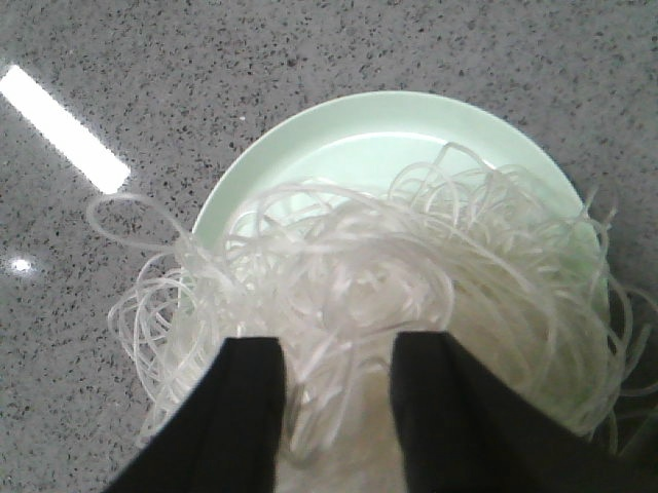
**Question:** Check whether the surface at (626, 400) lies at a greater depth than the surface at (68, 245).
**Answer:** no

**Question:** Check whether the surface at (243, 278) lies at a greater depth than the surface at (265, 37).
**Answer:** no

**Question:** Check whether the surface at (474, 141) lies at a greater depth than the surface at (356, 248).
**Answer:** yes

